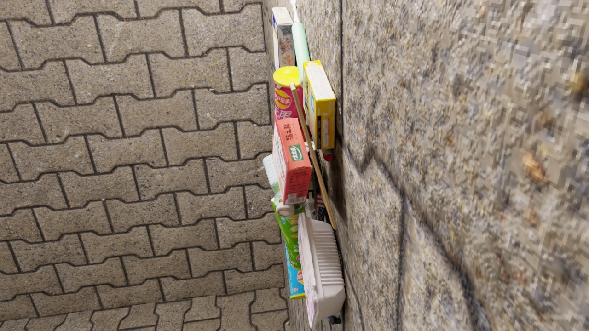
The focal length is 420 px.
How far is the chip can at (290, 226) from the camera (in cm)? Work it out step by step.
Edges: (277, 193), (300, 269)
Physical size parallel to the image plane ≈ 17.2 cm
Size in pixels = sqrt((300 - 277)^2 + (269 - 193)^2) = 79 px
Distance = focal length * physical size / size in pixels = 420 * 17.2 / 79 = 91.4 cm
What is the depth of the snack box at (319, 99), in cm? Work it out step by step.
Edges: (318, 60), (322, 149)
Physical size parallel to the image plane ≈ 14.1 cm
Size in pixels = sqrt((322 - 318)^2 + (149 - 60)^2) = 89 px
Distance = focal length * physical size / size in pixels = 420 * 14.1 / 89 = 66.5 cm
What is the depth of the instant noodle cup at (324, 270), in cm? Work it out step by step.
Edges: (300, 213), (314, 326)
Physical size parallel to the image plane ≈ 19.7 cm
Size in pixels = sqrt((314 - 300)^2 + (326 - 213)^2) = 114 px
Distance = focal length * physical size / size in pixels = 420 * 19.7 / 114 = 72.6 cm
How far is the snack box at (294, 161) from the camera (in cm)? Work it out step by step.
Edges: (282, 119), (301, 203)
Physical size parallel to the image plane ≈ 14.7 cm
Size in pixels = sqrt((301 - 282)^2 + (203 - 119)^2) = 86 px
Distance = focal length * physical size / size in pixels = 420 * 14.7 / 86 = 71.8 cm
